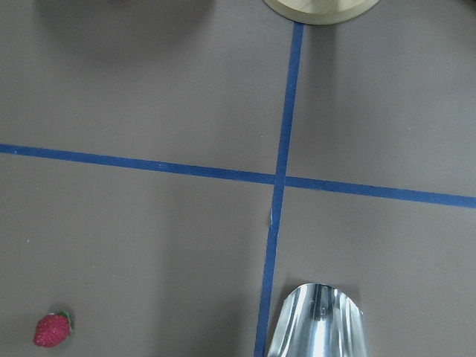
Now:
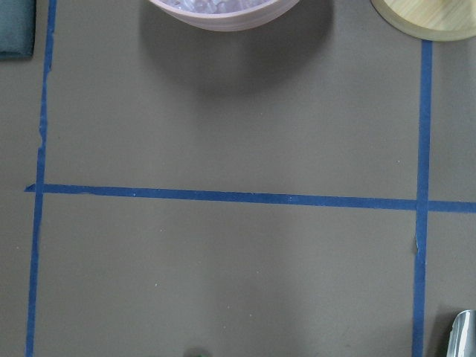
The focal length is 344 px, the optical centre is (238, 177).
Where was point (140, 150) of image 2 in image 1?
[24, 109]
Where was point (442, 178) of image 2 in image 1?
[301, 155]
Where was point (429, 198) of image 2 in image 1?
[286, 174]
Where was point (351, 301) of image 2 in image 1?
[207, 267]
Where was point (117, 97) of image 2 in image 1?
[7, 56]
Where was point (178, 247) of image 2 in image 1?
[51, 205]
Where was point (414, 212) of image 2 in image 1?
[272, 186]
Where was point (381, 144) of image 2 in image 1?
[248, 119]
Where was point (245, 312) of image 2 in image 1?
[108, 272]
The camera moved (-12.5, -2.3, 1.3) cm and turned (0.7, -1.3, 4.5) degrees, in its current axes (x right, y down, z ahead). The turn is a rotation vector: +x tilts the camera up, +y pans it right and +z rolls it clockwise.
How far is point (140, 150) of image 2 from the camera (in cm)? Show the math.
In image 1: (24, 109)
Lens distortion: small
Without the rotation = (24, 109) rotated by (-0.7, 1.3, -4.5) degrees = (31, 131)
Parallax in x = 31 - 140 = -109 px
Pixels from centre = 31 - 238 = -207 px
Depth = (focal length * move right - pixels from centre * move ahead) / parallax = (344 * (-12.5) - (-207) * 1.3) / (-109) = (-4300 - (-269.1)) / (-109) = -4030.9 / (-109) = 37.0 cm
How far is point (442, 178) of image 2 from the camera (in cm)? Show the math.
In image 1: (301, 155)
Lens distortion: small
Without the rotation = (301, 155) rotated by (-0.7, 1.3, -4.5) degrees = (307, 154)
Parallax in x = 307 - 442 = -135 px
Pixels from centre = 307 - 238 = 69 px
Depth = (focal length * move right - pixels from centre * move ahead) / parallax = (344 * (-12.5) - 69 * 1.3) / (-135) = (-4300 - 89.7) / (-135) = -4389.7 / (-135) = 32.5 cm
